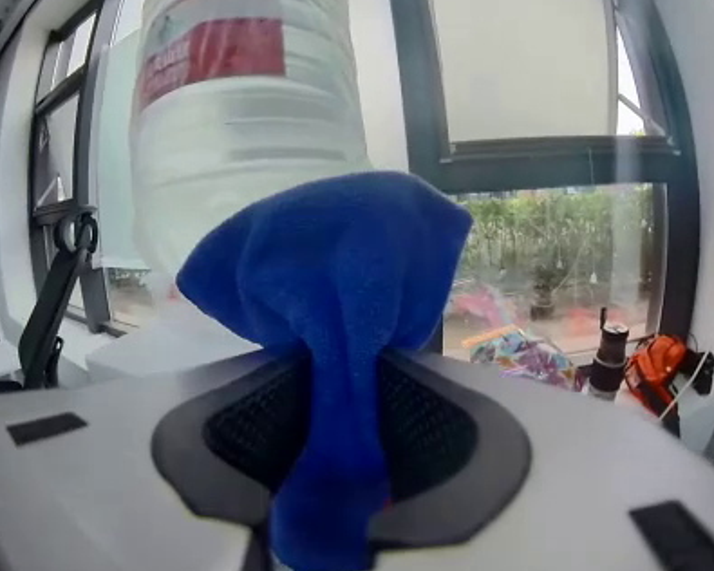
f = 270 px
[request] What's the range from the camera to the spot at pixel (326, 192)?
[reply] 0.098 meters from the camera.
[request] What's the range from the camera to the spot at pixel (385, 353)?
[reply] 0.104 meters from the camera.
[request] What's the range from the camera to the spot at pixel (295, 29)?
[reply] 0.156 meters from the camera.
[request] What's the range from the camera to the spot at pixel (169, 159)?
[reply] 0.178 meters from the camera.
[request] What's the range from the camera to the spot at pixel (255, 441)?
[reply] 0.077 meters from the camera.
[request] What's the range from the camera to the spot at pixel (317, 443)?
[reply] 0.110 meters from the camera.
